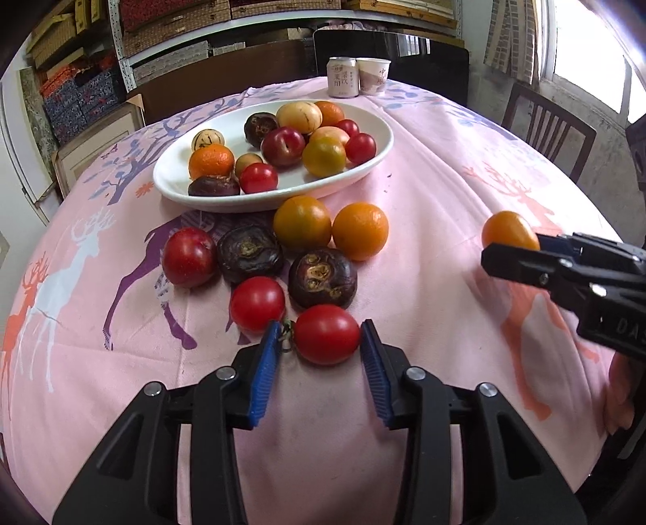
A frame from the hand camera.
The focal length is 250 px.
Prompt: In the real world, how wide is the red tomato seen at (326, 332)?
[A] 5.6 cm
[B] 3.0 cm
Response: [B] 3.0 cm

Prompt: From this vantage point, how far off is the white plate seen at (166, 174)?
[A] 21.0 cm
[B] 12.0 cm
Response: [A] 21.0 cm

